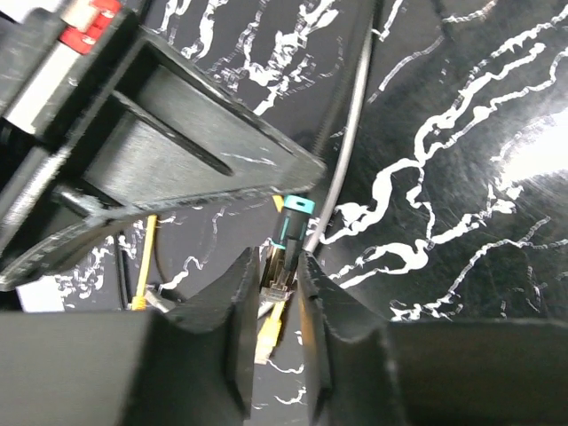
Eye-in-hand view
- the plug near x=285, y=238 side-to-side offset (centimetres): right by 0.2
